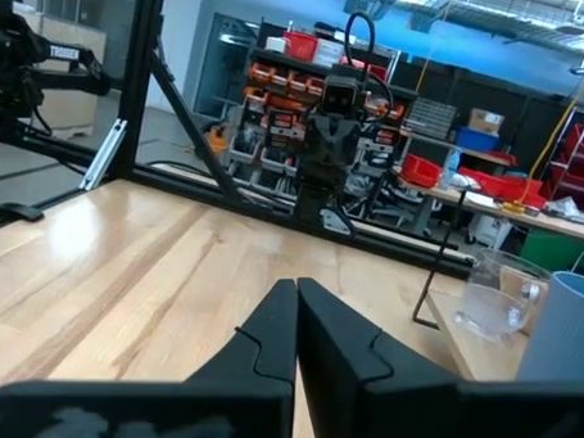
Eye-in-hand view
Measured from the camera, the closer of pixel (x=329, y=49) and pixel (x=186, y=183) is pixel (x=186, y=183).
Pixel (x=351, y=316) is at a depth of 3 inches.
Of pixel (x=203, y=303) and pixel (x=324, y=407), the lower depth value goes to pixel (x=324, y=407).
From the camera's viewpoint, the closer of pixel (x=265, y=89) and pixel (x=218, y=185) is pixel (x=218, y=185).
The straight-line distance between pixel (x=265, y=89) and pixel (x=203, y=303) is 85 inches.
